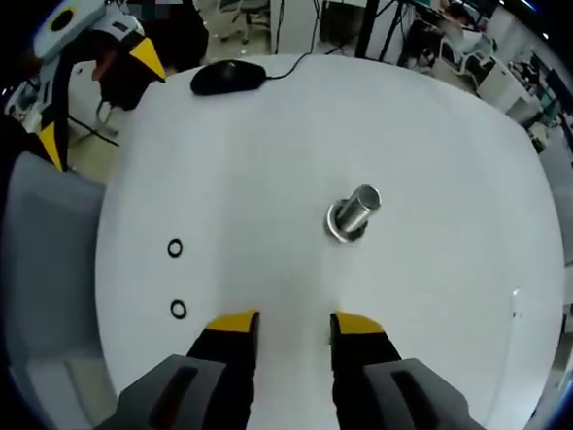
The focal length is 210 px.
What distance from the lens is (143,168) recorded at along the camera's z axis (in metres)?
0.203

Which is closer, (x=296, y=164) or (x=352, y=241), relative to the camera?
(x=352, y=241)

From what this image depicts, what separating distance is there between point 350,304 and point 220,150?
0.643 feet

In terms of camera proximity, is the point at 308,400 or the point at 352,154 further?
the point at 352,154

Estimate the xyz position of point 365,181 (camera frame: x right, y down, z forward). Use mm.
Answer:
(79, -35, 194)

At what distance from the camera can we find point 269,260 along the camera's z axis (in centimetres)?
16.9

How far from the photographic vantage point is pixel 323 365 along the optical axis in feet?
0.455

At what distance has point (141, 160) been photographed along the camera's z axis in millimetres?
207

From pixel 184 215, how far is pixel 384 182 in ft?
0.663

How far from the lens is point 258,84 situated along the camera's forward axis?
0.769 feet

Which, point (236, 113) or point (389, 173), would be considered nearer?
point (389, 173)

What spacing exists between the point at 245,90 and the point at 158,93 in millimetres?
163

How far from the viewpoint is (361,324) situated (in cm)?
7.8

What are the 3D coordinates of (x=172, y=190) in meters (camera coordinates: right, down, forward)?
(-0.119, -0.027, 0.192)

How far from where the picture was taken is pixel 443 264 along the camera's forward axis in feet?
0.542

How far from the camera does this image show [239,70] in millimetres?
224

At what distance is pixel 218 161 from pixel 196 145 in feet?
0.132

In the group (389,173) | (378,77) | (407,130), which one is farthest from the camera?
(378,77)

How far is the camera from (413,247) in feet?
0.564

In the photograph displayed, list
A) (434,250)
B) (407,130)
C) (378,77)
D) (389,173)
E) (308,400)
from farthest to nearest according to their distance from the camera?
(378,77) > (407,130) > (389,173) > (434,250) > (308,400)

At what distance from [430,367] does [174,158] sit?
363 millimetres

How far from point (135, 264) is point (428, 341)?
308 millimetres

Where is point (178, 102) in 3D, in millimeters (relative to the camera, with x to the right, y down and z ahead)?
(-158, -167, 240)
